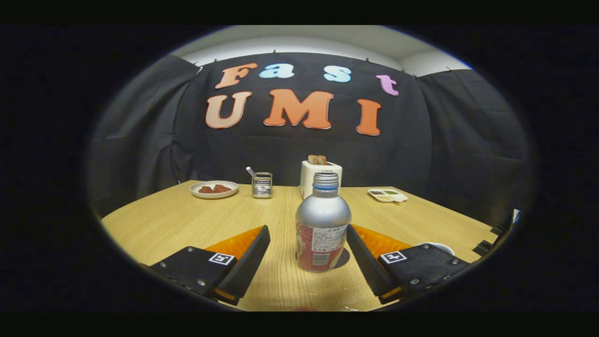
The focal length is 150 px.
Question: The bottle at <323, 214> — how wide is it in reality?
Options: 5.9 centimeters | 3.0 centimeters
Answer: 5.9 centimeters

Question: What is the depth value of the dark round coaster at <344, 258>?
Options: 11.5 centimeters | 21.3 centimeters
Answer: 21.3 centimeters

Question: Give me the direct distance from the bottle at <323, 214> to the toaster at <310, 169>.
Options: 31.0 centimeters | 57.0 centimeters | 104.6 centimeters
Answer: 31.0 centimeters

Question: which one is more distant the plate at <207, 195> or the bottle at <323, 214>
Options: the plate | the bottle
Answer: the plate

